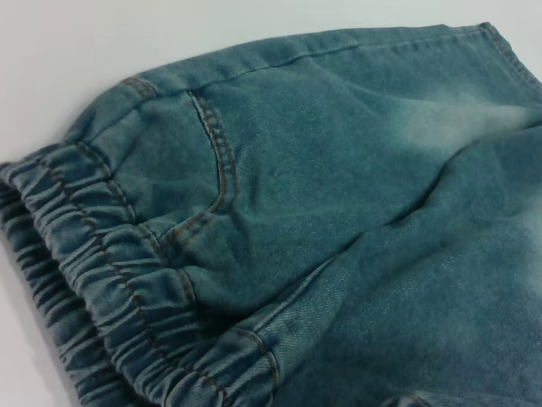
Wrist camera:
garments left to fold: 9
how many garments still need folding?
There are 9 garments left to fold.

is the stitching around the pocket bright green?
no, it's brownish

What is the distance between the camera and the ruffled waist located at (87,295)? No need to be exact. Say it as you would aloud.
eighteen centimetres

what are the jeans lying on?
a plain white surface

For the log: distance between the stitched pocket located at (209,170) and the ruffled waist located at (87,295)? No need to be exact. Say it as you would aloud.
nine centimetres

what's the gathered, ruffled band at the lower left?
It's the elastic waistband of a denim garment.

